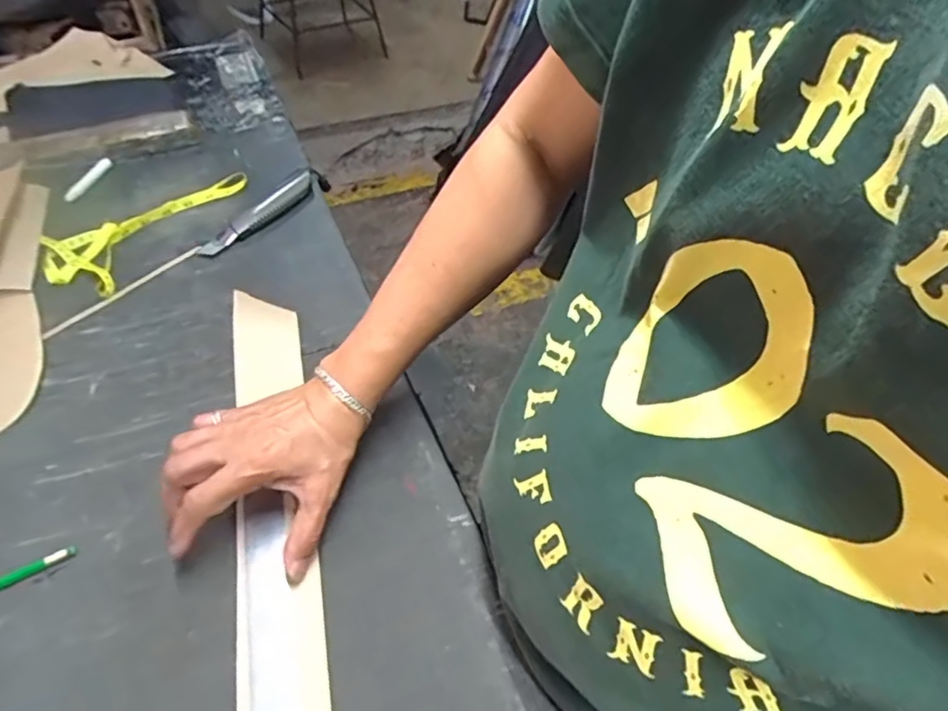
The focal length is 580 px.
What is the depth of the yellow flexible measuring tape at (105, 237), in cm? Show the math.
Edge pixels: (40, 253), (247, 184)
True size parallel to the image plane ≈ 25.1 cm
Size in the image = √((247 - 40)² + (253 - 184)²) = 218 px
Distance = focal length · true size / size in the image = 580 · 25.1 / 218 = 66.8 cm
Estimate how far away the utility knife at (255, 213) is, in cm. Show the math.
Edge pixels: (196, 251), (324, 176)
True size parallel to the image plane ≈ 17.4 cm
Size in the image = √((324 - 196)² + (251 - 176)²) = 148 px
Distance = focal length · true size / size in the image = 580 · 17.4 / 148 = 68.2 cm
